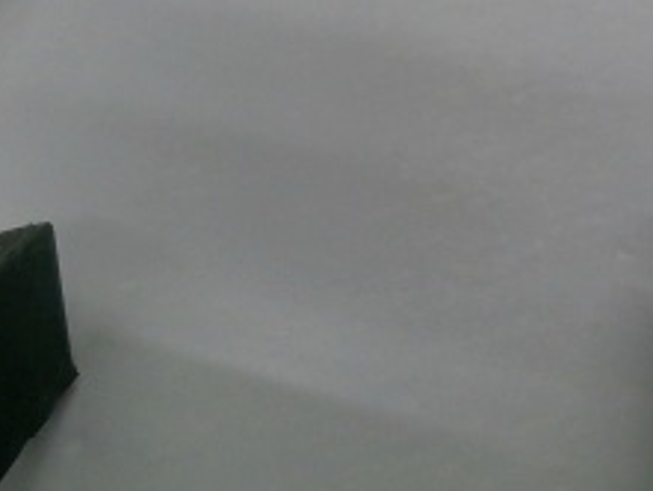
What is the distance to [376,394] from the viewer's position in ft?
0.317

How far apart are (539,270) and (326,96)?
0.159 ft

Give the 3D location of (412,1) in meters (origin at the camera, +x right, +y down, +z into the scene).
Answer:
(0.017, -0.049, 0.127)

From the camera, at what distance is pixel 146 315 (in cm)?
10.1

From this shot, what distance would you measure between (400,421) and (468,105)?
5.8 centimetres

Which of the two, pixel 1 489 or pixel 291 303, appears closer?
pixel 1 489

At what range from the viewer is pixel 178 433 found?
95mm

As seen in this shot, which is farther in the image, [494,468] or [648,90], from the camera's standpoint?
[648,90]

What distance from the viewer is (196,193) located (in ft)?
0.360

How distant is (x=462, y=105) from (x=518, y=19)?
24 millimetres

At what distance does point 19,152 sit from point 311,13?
6.1 cm

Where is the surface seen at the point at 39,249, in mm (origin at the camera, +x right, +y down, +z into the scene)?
(-35, 0, 78)

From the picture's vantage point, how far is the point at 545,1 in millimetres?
127

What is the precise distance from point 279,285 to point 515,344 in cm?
3.8

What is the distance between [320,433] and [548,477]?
3.2cm

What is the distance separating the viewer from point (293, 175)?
11.1 centimetres

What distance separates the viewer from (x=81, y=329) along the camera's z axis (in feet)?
0.332

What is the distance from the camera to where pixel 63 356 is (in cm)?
8.5

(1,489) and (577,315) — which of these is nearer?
(1,489)

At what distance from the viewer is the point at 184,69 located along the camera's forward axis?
0.120 metres

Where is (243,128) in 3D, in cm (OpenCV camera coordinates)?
(-1.5, -2.1, 11.5)
